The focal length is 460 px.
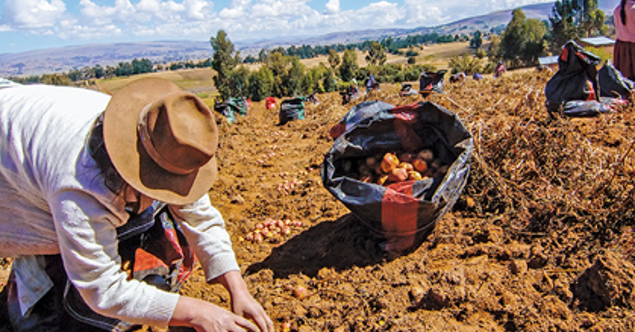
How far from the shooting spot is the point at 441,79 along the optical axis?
1260 cm

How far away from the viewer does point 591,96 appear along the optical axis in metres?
5.37

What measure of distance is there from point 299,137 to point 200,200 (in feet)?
19.6

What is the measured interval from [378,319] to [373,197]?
0.77 meters

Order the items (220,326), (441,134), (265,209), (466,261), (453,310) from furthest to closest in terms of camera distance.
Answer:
1. (265,209)
2. (441,134)
3. (466,261)
4. (453,310)
5. (220,326)

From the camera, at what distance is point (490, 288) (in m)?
2.37

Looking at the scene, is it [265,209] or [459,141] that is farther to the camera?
[265,209]

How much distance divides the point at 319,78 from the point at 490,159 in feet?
150

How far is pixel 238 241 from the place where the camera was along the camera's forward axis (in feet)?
12.6

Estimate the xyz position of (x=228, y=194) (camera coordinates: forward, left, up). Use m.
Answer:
(5.04, 0.96, -0.32)

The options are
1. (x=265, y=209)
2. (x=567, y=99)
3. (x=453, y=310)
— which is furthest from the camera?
(x=567, y=99)

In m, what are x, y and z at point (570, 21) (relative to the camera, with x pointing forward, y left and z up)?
(43.43, -24.74, 14.04)

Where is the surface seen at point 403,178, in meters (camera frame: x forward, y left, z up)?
(3.05, -0.59, -0.08)

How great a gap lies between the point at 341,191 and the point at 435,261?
2.45 ft

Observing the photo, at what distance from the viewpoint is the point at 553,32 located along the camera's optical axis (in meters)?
45.5

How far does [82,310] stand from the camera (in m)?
2.43

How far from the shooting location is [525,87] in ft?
26.3

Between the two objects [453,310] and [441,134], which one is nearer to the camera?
[453,310]

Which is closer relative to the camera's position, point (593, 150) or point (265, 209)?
point (593, 150)

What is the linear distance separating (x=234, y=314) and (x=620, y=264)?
1.85m

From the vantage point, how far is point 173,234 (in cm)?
281

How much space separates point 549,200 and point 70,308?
9.33ft

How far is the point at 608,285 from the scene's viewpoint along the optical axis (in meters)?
2.01
